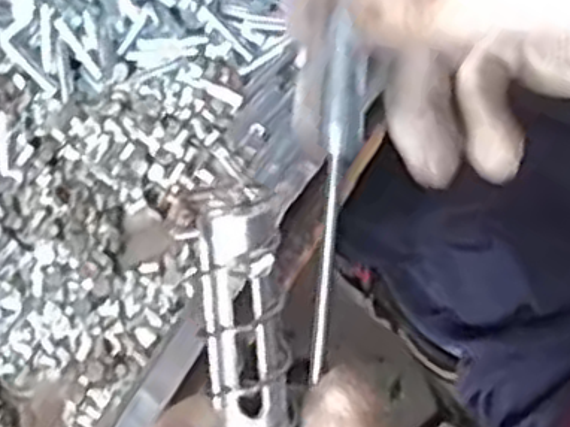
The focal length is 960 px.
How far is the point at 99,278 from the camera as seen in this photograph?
1.158ft

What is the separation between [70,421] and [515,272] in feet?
0.940

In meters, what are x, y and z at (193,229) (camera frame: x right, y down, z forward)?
(-0.034, 0.006, 0.360)

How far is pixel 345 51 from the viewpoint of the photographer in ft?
0.820

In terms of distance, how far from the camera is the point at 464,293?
57.7cm

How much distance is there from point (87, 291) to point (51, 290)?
1.3cm

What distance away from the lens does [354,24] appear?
24.8cm

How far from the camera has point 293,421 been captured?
245mm

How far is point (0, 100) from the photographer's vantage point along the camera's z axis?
1.191ft

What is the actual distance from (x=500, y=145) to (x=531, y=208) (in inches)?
10.27

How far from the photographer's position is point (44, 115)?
36.6cm

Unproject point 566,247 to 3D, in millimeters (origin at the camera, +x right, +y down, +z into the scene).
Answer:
(145, 17, 518)

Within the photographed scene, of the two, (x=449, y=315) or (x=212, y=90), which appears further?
(x=449, y=315)

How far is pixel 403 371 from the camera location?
0.917 meters

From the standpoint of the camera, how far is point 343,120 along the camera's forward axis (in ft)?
0.821

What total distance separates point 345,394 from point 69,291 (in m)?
0.140

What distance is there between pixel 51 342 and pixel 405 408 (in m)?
0.635

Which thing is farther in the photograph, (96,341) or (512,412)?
(512,412)

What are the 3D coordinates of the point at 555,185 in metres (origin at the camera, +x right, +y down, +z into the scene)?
(0.139, -0.015, 0.510)

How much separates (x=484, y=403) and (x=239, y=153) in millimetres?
277
